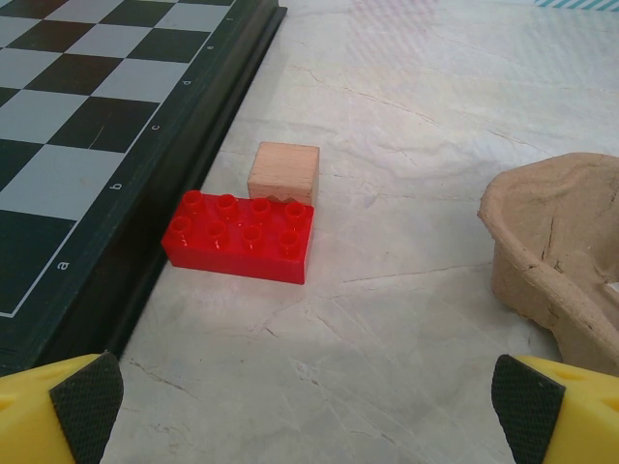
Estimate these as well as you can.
Input: Depth to the wooden block located at x=283, y=171, please. (Unit: inches) Answer in JSON.
Output: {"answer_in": 6.9}
Input: Give me the depth of the spot at x=423, y=278. (Unit: inches) Answer in JSON.
Output: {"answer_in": 6.9}
Input: Calculate the distance from the red brick located at x=239, y=235 to the spot at x=396, y=239. (Unit: inches) Answer in JSON.
Output: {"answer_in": 3.0}
Input: So how far away from us is the red brick located at x=239, y=235 in this picture (inches)? Answer in JSON.
Output: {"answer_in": 6.6}
Input: Tell me how far into the scene the spot at x=327, y=159 sits, measured from the camera. (Unit: inches) Answer in JSON.
Output: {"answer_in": 8.9}
